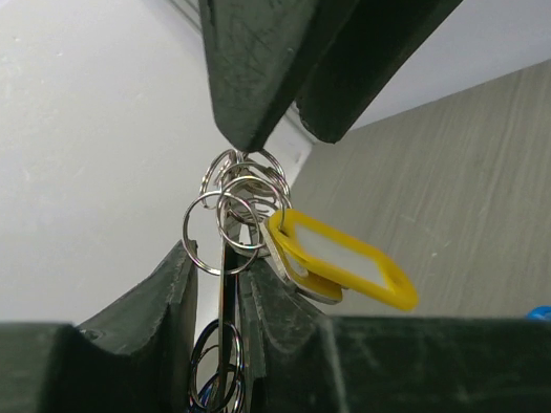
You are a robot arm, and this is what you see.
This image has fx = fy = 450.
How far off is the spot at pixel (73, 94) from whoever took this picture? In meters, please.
~0.696 m

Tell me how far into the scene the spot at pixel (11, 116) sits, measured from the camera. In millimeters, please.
~639 mm

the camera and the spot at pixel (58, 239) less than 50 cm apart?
nope

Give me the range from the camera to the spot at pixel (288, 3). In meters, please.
~0.076 m

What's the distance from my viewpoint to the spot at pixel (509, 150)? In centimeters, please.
~54.2 cm

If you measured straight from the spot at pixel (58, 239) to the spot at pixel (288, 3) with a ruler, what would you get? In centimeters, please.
~67.8 cm

